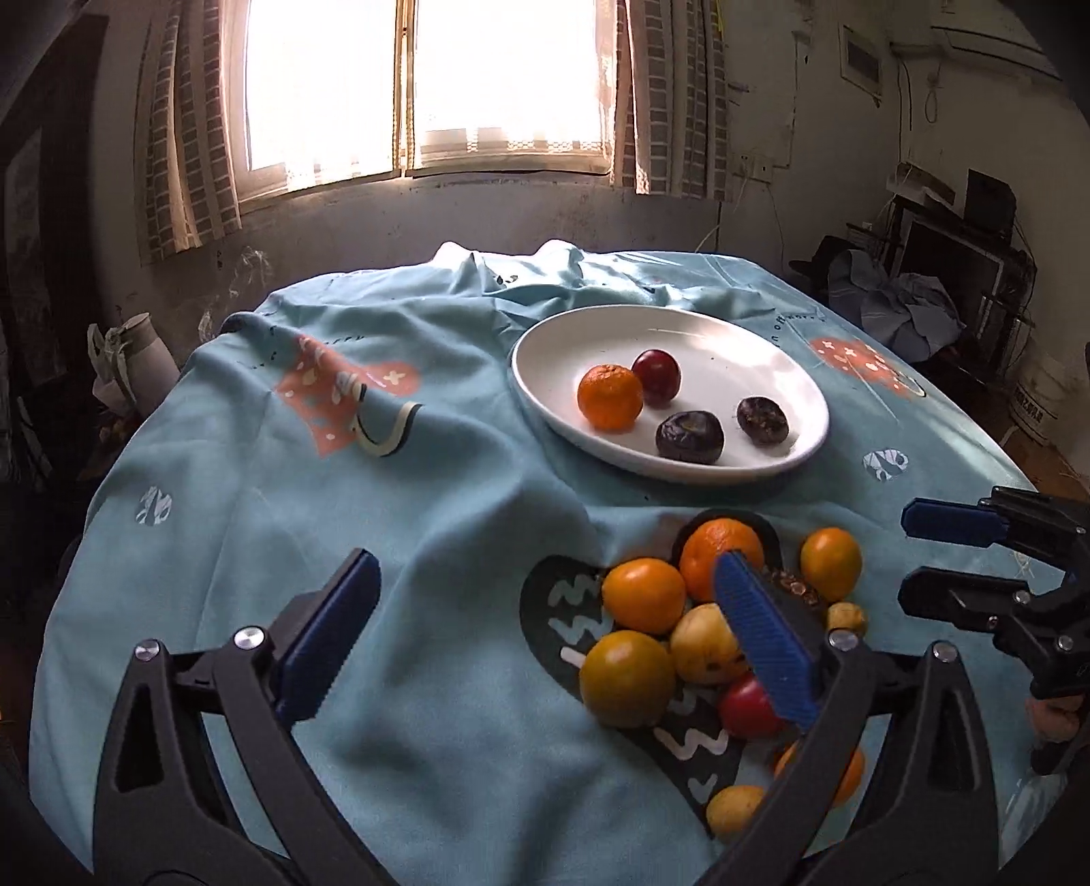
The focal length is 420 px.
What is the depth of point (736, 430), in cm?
29.4
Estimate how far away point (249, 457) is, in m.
0.236
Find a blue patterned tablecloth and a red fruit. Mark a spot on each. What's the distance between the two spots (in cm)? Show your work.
Blue patterned tablecloth: pixel (410, 516), depth ≈ 22.6 cm
Red fruit: pixel (658, 377), depth ≈ 30.0 cm
Offset in the image plane ≈ 18.3 cm
Depth offset = 30.0 − 22.6 = 7.4 cm
Total distance = √(offset in the image plane² + depth offset²) = √(18.3² + 7.4²) = 19.7 cm
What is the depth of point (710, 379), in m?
0.355
